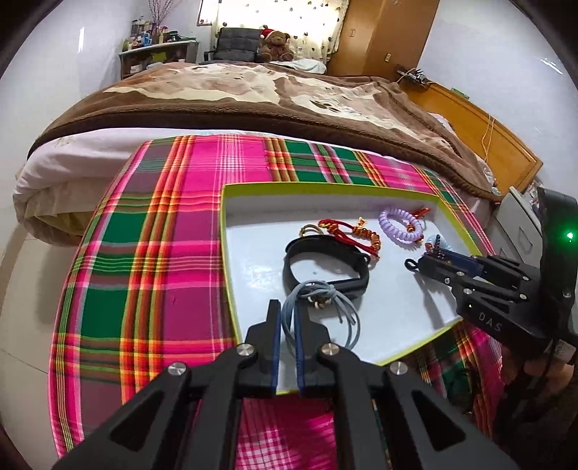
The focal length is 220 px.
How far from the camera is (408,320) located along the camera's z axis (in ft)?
0.521

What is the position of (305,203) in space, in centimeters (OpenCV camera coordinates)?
(1.8, -4.1, 20.0)

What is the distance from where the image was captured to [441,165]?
20.04 inches

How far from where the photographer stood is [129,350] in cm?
10.3

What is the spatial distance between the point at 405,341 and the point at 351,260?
0.081 metres

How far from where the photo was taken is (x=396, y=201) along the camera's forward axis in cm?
23.3

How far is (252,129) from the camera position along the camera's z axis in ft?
1.320

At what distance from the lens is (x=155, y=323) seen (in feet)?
0.394

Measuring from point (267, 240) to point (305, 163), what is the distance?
5.59 inches

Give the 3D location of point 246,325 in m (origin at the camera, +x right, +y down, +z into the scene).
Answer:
(-0.025, 0.049, 0.134)

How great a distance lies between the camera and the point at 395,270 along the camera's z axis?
7.46 inches

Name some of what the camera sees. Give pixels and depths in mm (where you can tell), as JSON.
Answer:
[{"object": "grey cord bracelet", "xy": [352, 325]}, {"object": "plaid cloth", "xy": [144, 253], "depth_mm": 147}, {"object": "brown blanket", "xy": [252, 94], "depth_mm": 614}, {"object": "black band", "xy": [325, 249]}]

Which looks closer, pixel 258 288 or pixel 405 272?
pixel 258 288

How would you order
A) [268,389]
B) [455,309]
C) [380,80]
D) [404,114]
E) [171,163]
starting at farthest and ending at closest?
[380,80] → [404,114] → [171,163] → [455,309] → [268,389]

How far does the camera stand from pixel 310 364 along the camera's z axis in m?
0.069

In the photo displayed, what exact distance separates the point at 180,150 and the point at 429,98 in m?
1.915

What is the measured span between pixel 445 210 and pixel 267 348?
291 mm

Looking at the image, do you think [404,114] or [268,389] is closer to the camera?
[268,389]
